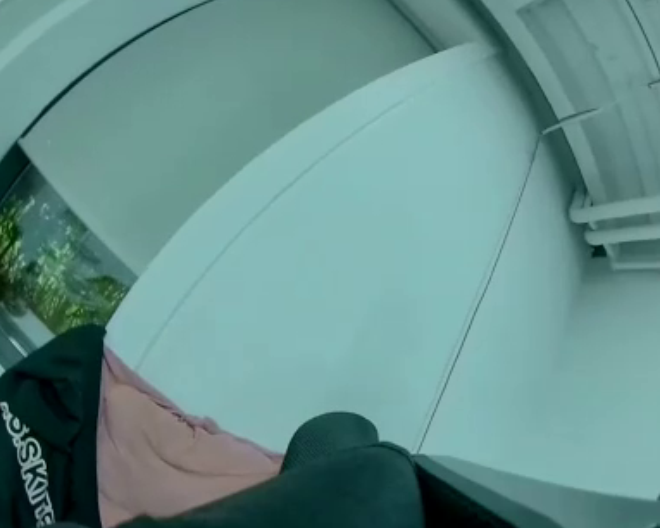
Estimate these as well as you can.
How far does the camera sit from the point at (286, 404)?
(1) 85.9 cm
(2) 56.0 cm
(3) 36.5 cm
(2) 56.0 cm

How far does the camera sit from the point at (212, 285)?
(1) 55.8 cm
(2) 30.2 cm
(1) 55.8 cm

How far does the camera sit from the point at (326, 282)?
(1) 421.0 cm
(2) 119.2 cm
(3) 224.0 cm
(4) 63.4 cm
(4) 63.4 cm

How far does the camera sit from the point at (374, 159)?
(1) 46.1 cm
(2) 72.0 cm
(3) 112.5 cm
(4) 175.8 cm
(2) 72.0 cm

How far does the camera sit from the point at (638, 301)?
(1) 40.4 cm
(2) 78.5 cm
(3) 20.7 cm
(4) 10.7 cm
(2) 78.5 cm

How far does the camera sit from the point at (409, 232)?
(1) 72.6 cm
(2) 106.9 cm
(1) 72.6 cm

